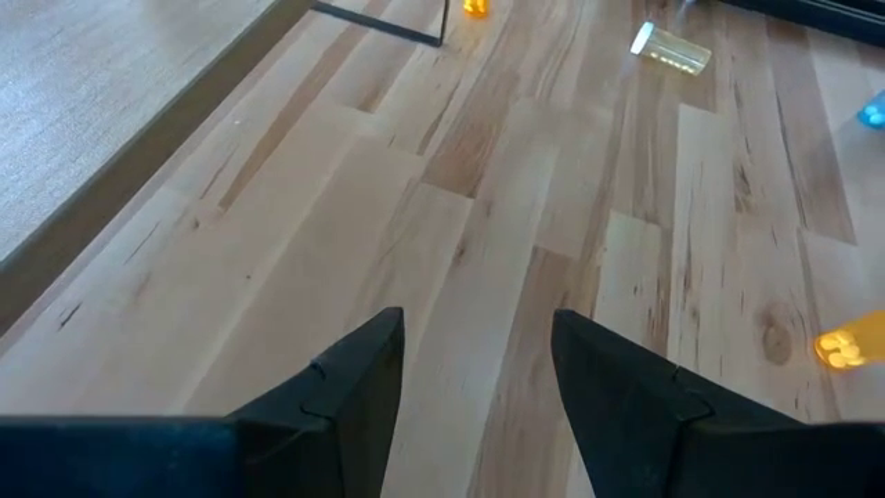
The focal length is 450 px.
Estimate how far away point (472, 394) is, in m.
0.226
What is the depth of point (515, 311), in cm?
25.3
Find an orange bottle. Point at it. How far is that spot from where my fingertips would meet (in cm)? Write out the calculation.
Where the fingertips would meet: at (486, 331), depth ~ 11.0 cm
Orange bottle: at (849, 346), depth ~ 25.0 cm
Forward = object depth - fingertip depth = 25.0 - 11.0 = 14.0 cm
Right of the fingertips ~ 21.8 cm
Down from the fingertips ~ 3.4 cm
Straight-line distance = sqrt(forward**2 + right**2 + down**2) = sqrt(14.0**2 + 21.8**2 + 3.4**2) = 26.1 cm
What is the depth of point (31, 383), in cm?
20.2
